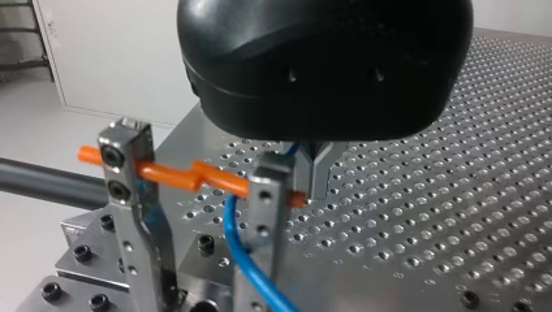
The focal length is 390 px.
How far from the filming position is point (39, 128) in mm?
1627

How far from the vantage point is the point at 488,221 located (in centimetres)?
31.5

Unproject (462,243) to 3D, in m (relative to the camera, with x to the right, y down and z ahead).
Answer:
(0.134, 0.058, 0.290)

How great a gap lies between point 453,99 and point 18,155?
1.54 m

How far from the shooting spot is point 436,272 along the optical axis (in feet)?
0.87

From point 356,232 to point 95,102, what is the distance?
1.66 meters

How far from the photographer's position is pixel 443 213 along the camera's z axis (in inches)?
12.42

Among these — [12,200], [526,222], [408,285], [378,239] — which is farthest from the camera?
[12,200]

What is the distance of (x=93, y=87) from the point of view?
1.64m

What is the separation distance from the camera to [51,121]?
1674 millimetres

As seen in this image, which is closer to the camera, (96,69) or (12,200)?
(12,200)

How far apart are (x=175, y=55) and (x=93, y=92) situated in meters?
0.45

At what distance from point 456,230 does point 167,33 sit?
4.440 feet

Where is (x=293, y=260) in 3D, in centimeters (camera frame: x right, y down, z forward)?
(1.0, 6.4, 26.5)

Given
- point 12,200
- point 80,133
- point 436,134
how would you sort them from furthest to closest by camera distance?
point 80,133 > point 12,200 > point 436,134

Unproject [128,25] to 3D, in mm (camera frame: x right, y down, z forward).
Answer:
(-549, -507, 1444)

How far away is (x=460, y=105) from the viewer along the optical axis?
479 millimetres

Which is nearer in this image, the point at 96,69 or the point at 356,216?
the point at 356,216

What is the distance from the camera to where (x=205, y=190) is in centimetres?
31.5

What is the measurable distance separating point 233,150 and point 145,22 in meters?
1.25

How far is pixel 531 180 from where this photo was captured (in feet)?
1.20

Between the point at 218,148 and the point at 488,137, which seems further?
the point at 488,137

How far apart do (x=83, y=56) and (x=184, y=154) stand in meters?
1.45
